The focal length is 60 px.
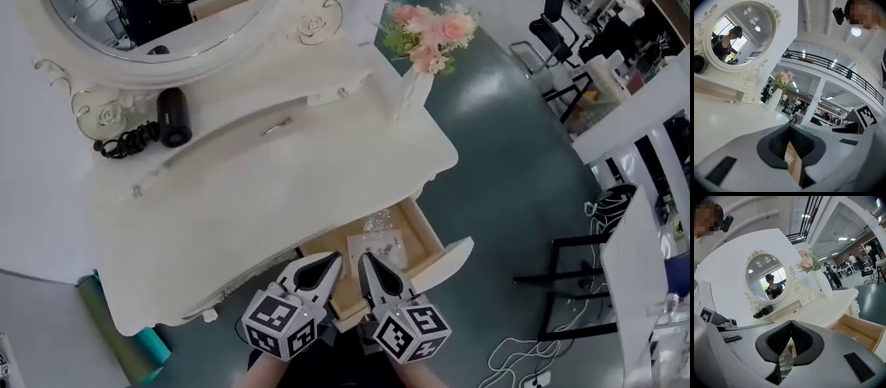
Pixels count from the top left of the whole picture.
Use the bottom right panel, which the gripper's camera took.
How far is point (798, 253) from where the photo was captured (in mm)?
646

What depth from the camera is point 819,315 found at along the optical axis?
25.3 centimetres

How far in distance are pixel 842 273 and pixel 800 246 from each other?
391.8 cm

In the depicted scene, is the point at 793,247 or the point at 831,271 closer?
the point at 793,247

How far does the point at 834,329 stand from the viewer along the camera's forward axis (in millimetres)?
230

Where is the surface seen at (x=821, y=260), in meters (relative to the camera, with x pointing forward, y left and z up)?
(3.942, -2.578, 2.606)

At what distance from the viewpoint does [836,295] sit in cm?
31.5

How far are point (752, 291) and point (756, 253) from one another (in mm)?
468

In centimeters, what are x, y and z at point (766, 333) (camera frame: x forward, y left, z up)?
(6.4, 3.1, -5.6)

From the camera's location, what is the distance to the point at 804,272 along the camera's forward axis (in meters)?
0.620

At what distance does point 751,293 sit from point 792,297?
0.447 metres

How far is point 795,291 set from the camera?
58.6 centimetres

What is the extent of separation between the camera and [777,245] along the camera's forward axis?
0.607 metres

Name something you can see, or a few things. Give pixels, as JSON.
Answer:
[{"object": "open drawer", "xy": [859, 332]}]

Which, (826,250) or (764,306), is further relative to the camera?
(826,250)

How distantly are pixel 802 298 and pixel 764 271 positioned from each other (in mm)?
515

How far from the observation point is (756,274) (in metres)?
0.600

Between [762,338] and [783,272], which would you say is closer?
[762,338]
